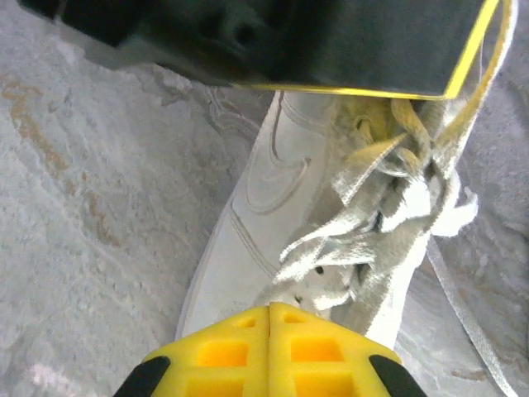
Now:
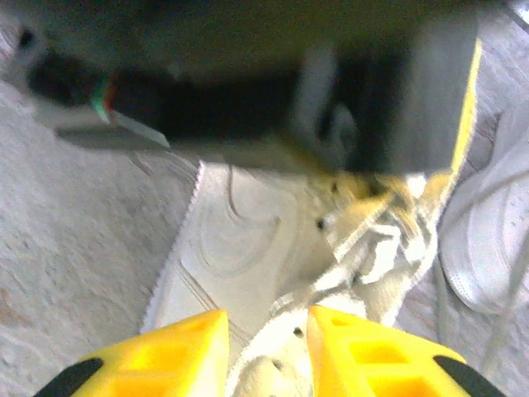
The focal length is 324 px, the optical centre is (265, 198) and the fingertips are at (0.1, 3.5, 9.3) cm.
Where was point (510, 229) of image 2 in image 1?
out of view
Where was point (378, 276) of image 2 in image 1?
[395, 223]
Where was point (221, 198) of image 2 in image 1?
[267, 144]
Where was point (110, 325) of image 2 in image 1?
[176, 257]
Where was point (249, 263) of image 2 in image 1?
[281, 201]
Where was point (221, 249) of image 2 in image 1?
[260, 189]
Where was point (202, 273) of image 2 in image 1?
[244, 211]
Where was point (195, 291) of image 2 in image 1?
[237, 228]
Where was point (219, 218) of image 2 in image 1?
[263, 162]
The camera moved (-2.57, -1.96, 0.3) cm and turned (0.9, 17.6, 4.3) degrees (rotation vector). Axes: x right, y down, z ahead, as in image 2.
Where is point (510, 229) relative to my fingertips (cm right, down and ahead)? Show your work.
Same point in image 1: out of view, so can't triangulate
Depth by eye ~ 22.8 cm
Right of the camera ~ 17.5 cm
Down from the camera ~ 2.2 cm
Offset = (right, down, depth) - fingertips = (17.5, 2.2, 22.8) - (0.1, 3.5, 9.3) = (17.4, -1.3, 13.5) cm
Between the fingers? no
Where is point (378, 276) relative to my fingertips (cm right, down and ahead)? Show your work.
Same point in image 1: (395, 223)
Lens distortion: small
With the camera's turn undone = (395, 223) rotated by (-0.9, -17.6, -4.3) degrees = (291, 221)
Disparity in x = 291 - 378 = -87 px
Pixels from centre = 291 - 265 = 26 px
Depth = (focal length * move right - pixels from centre * move ahead) / disparity = (324 * (-2.57) - 26 * 0.3) / (-87) = (-832.68 - 7.8) / (-87) = -840.48 / (-87) = 9.7 cm
Right of the camera = (x - centre x) * depth / focal length = (378 - 265) * 9.7 / 324 = 3.4 cm
Down from the camera = (y - centre y) * depth / focal length = (276 - 198) * 9.7 / 324 = 2.3 cm
Offset = (right, down, depth) - fingertips = (3.4, 2.3, 9.7) - (0.1, 3.5, 9.3) = (3.3, -1.2, 0.4) cm
Between the fingers? maybe
